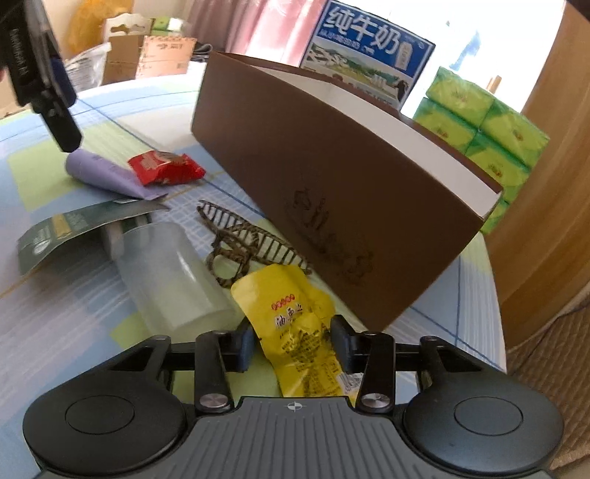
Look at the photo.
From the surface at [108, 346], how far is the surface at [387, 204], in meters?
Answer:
0.187
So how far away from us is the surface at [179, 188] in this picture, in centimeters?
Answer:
24.8
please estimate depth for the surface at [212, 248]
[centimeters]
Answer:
20.9
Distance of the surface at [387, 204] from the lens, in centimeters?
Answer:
16.4
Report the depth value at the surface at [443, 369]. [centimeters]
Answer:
6.6
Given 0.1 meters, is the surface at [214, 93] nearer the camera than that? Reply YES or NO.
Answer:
NO.
